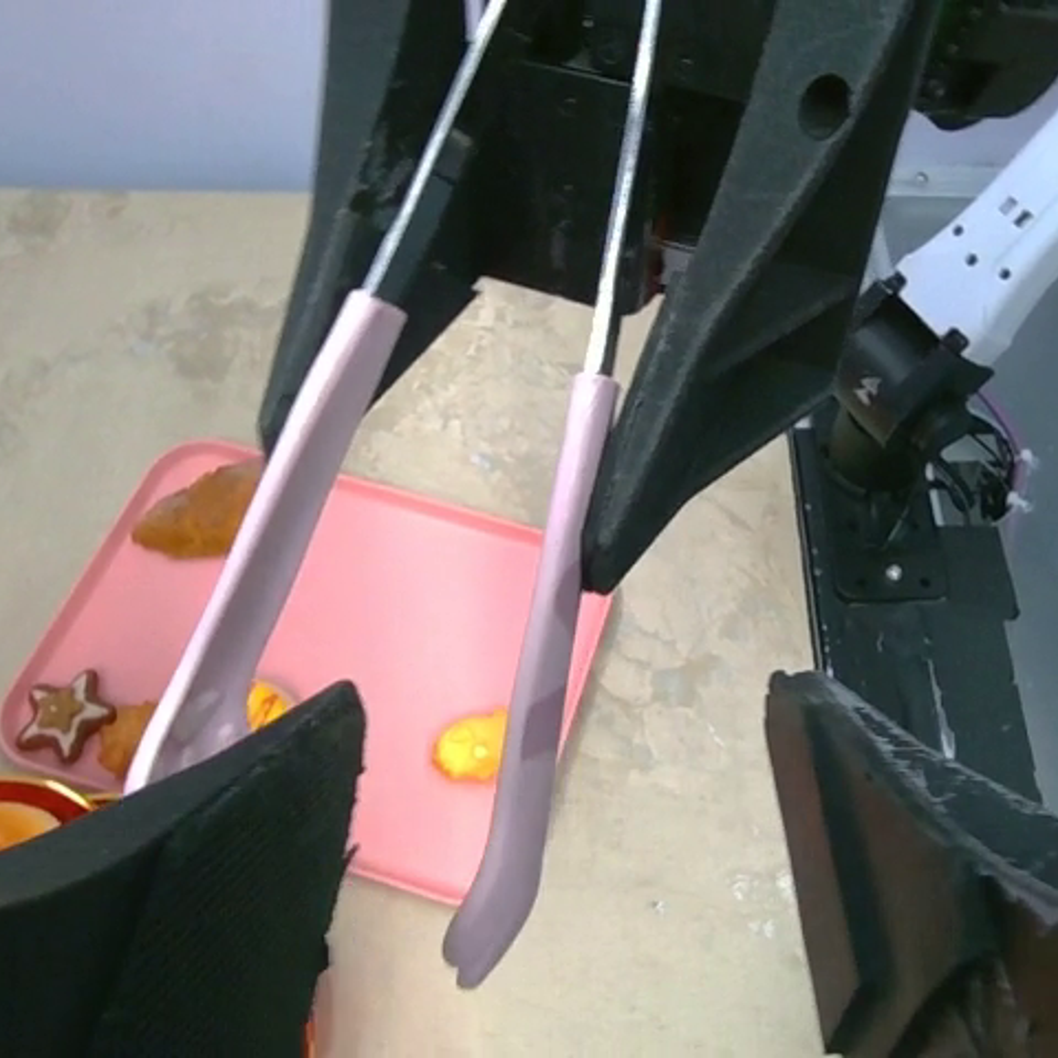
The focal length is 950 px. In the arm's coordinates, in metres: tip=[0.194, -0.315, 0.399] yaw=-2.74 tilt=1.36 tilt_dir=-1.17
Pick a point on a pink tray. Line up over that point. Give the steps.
Pink tray: pixel (413, 589)
Going straight down, the gripper lands at: (595, 971)
Gap right in the picture ≈ -0.114 m
Gap up in the picture ≈ 0.212 m
Picture right, in the arm's axes = (cos(yaw), sin(yaw)) = (cos(-2.74), sin(-2.74)) = (-0.920, -0.391)
Picture up, in the arm's axes = (-sin(yaw), cos(yaw)) = (0.391, -0.920)
Move = gap right * picture right + gap up * picture up = -0.114 * (-0.920, -0.391) + 0.212 * (0.391, -0.920) = (0.188, -0.150) m
Goal = tip + move = (0.194, -0.315) + (0.188, -0.150) = (0.382, -0.465) m
Distance to move = sqrt(0.188^2 + (-0.150)^2) = 0.241 m
Lined up before the move (within 0.02 m)? 0.241 >= 0.02, so no
